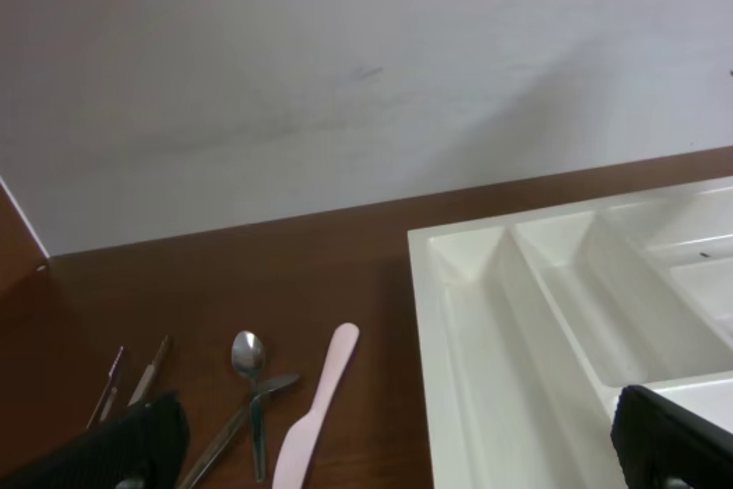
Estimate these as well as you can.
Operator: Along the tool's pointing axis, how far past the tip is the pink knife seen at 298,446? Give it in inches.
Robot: 5.6 in
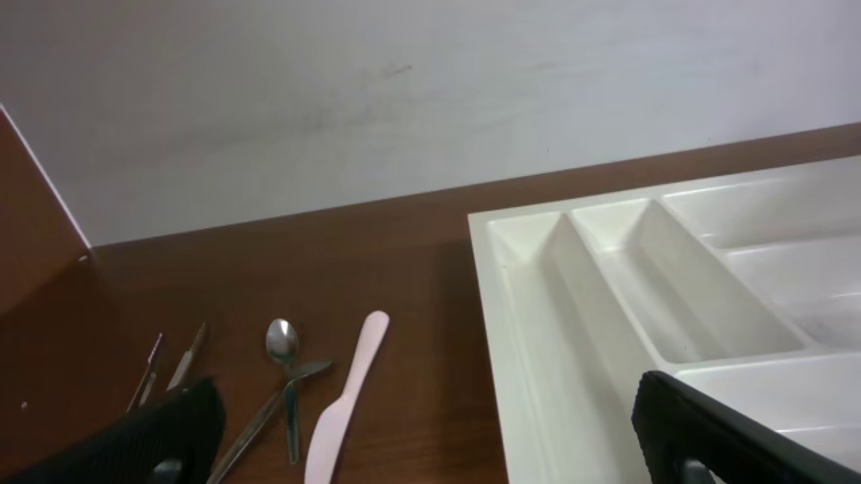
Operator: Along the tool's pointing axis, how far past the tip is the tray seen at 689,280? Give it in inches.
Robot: 8.8 in
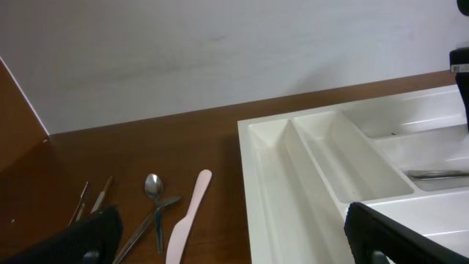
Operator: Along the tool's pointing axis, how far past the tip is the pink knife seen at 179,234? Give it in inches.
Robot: 5.6 in
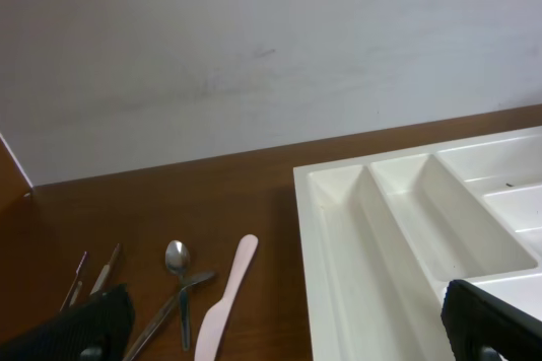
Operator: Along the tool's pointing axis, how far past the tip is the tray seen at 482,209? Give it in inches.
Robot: 7.8 in
